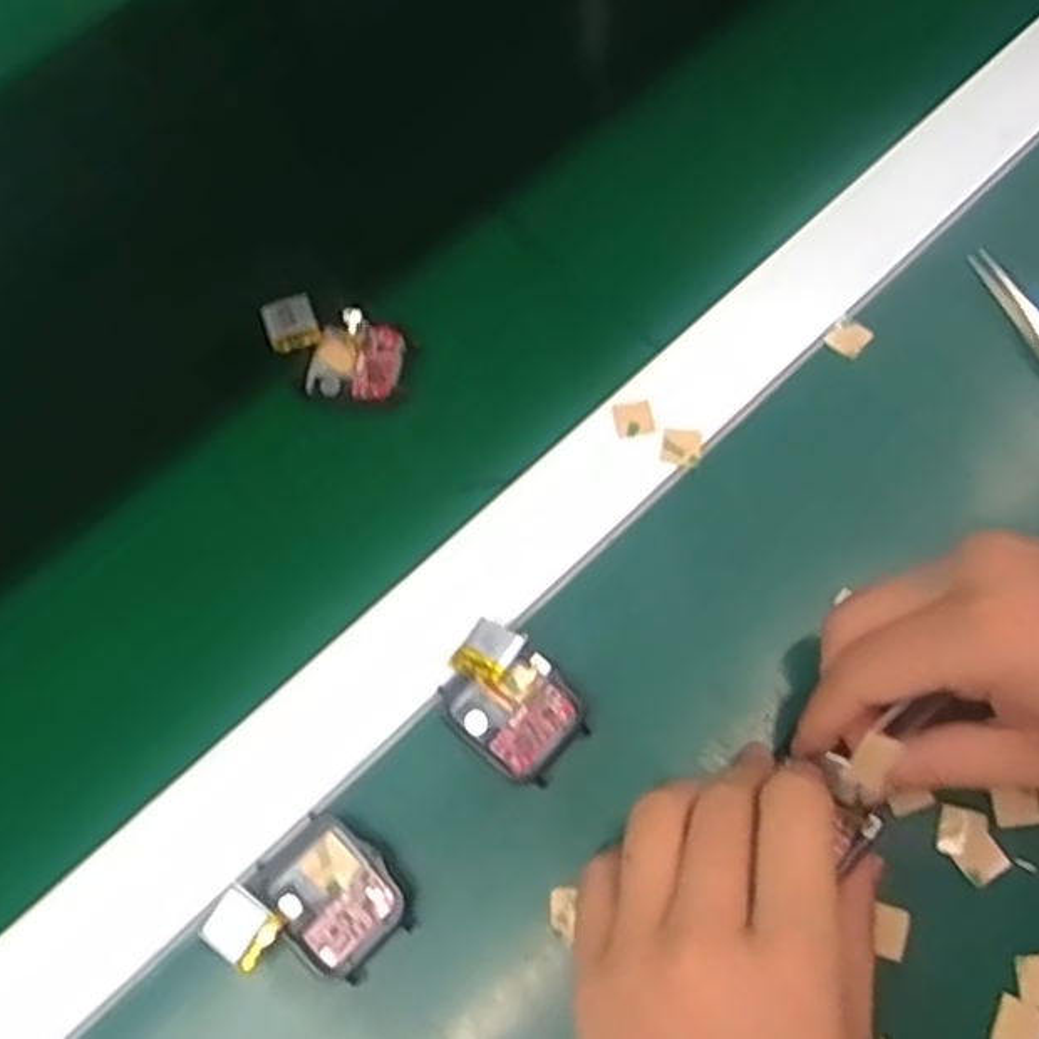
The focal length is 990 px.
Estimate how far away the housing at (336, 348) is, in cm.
39.0
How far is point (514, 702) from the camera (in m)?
0.331
